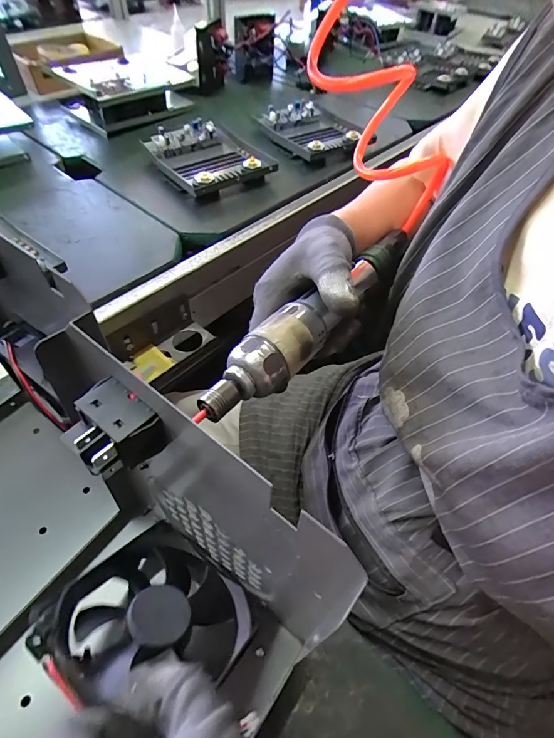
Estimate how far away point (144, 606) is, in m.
0.206
